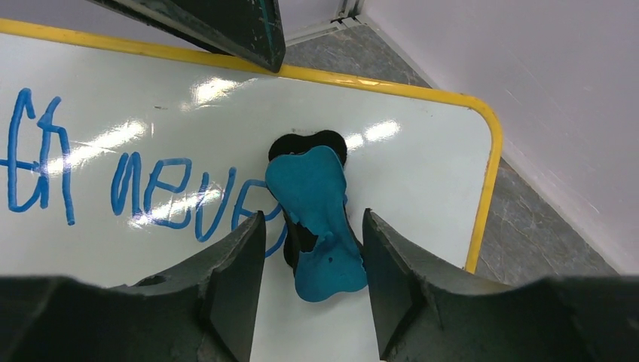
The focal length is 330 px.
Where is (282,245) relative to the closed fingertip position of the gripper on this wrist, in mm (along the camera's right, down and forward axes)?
(-17, 17, 22)

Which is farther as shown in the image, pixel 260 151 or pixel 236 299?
pixel 260 151

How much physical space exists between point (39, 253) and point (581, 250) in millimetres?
497

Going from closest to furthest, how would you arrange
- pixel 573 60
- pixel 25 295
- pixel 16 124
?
1. pixel 25 295
2. pixel 16 124
3. pixel 573 60

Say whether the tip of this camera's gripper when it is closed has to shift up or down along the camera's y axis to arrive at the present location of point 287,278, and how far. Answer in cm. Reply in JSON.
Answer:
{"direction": "down", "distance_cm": 3.5}

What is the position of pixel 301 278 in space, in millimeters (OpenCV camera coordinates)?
(-7, 45, 152)

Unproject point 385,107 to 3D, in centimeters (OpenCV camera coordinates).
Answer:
(3.5, -3.8, 16.7)

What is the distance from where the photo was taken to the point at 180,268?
85 millimetres

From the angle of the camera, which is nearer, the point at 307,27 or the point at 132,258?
the point at 132,258

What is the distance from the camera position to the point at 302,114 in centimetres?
16.1

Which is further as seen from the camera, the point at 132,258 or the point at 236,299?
the point at 132,258

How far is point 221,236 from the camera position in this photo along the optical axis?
16.5 cm

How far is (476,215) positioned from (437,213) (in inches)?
0.88

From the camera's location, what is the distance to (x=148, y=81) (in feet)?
0.480

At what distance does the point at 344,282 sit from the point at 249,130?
8.5 cm

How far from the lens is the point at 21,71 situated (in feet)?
0.454

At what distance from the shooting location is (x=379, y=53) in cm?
49.1

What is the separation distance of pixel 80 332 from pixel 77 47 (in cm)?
15.0

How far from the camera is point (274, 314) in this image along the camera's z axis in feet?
0.586

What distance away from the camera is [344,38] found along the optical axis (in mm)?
494

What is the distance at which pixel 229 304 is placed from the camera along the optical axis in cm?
8.5

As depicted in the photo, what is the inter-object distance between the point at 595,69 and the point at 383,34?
0.293 meters

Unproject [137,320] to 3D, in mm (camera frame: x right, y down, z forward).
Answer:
(-27, 21, 48)

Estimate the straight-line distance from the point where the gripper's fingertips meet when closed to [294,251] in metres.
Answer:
0.022

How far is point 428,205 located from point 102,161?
0.166 m

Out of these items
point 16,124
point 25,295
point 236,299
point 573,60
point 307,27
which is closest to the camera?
point 25,295

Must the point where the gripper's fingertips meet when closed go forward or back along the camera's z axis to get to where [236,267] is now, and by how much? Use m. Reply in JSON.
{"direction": "back", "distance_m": 0.058}
